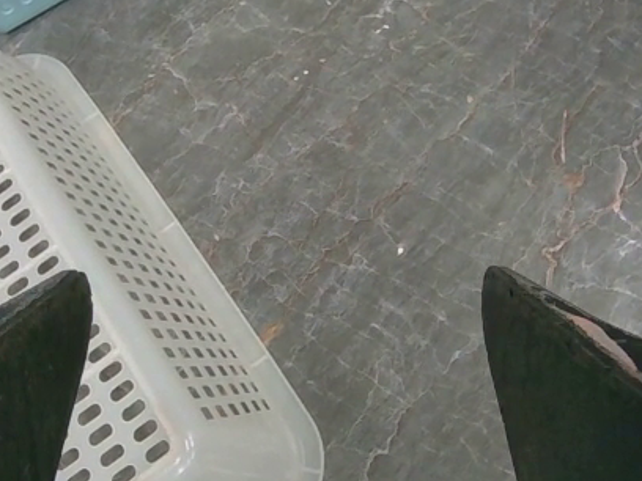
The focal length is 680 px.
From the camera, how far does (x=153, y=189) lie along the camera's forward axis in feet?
1.343

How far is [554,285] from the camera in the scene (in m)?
0.375

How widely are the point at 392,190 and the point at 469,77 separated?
0.295 ft

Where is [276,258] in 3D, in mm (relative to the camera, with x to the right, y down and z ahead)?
(-26, 10, 392)

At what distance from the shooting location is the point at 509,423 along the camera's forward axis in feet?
0.439

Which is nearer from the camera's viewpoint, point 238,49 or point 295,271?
point 295,271

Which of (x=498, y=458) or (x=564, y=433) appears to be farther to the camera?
(x=498, y=458)

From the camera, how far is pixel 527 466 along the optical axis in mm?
124

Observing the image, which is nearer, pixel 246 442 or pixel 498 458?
pixel 246 442

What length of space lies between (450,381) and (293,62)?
0.717ft

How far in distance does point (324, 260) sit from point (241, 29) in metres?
0.171

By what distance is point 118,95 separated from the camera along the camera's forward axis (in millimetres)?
436

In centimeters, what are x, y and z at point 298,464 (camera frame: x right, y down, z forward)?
(-1.2, 11.4, 35.4)

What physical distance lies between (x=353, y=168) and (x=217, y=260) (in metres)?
0.096

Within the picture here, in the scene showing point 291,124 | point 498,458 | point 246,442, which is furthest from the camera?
point 291,124

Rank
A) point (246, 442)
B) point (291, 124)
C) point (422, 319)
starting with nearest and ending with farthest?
point (246, 442) < point (422, 319) < point (291, 124)

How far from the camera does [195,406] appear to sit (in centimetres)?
27.7

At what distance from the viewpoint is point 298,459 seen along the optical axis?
1.164 feet

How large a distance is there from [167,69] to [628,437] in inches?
15.83

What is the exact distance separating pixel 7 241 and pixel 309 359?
0.544ft

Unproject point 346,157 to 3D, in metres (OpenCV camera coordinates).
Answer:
(0.015, -0.050, 0.409)

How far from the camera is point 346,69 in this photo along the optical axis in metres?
0.428

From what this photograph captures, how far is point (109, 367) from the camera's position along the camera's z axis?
0.275 m
